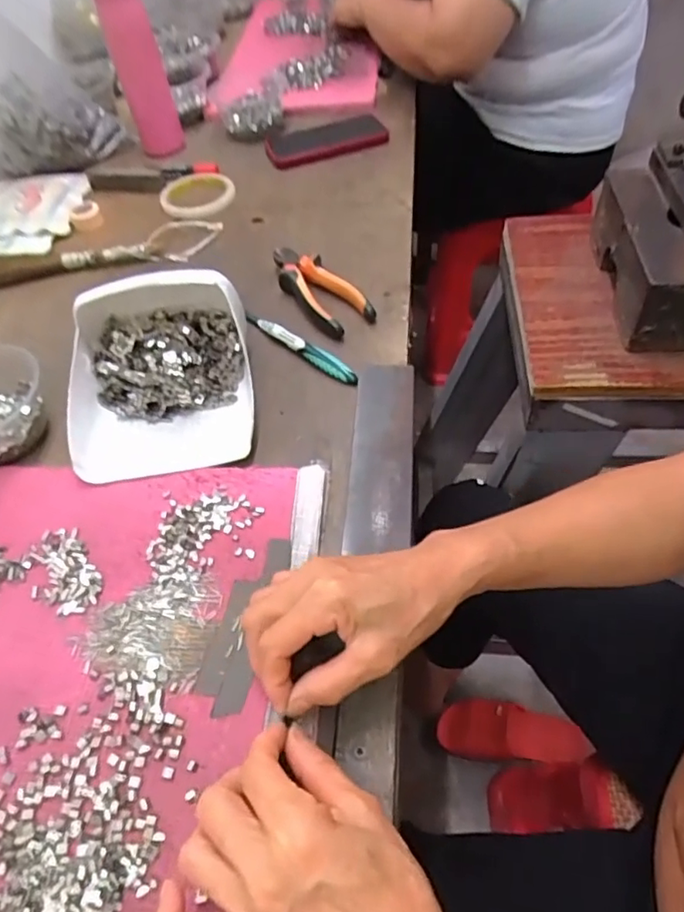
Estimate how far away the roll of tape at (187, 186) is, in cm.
77.7
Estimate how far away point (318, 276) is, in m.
0.600
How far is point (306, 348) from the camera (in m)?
0.557
